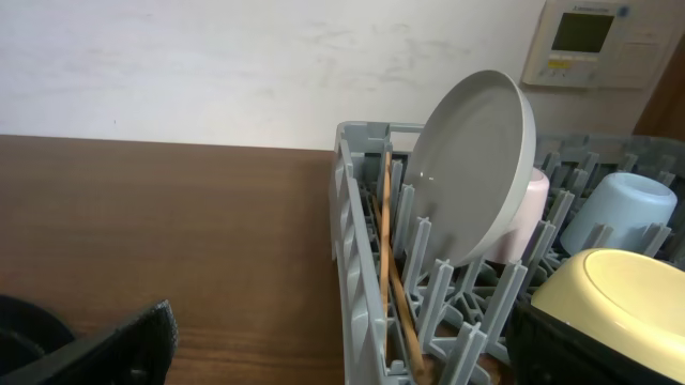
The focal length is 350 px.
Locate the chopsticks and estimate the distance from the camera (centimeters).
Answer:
(387,246), 32.3 centimeters

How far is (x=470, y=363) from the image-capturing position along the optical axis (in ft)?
0.644

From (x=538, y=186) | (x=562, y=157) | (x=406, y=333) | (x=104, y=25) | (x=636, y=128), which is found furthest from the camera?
(x=636, y=128)

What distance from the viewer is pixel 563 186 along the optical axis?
0.482 metres

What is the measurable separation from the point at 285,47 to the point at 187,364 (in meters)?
0.450

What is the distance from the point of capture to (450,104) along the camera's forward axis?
349 millimetres

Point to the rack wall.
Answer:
[359, 266]

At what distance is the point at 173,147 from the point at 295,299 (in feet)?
1.340

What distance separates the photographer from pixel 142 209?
16.96 inches

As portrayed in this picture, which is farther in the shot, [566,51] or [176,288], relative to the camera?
[566,51]

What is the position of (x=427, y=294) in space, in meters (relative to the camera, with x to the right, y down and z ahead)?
(0.063, 0.074, 0.250)

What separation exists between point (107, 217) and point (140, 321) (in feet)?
1.323

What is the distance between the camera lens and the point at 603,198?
336 millimetres

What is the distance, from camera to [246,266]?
35.5 centimetres

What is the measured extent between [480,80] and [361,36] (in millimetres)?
277

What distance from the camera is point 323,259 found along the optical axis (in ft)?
1.226

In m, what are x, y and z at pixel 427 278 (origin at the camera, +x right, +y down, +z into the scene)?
(0.088, 0.087, 0.345)

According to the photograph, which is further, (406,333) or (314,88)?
(314,88)

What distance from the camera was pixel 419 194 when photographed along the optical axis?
37.9cm
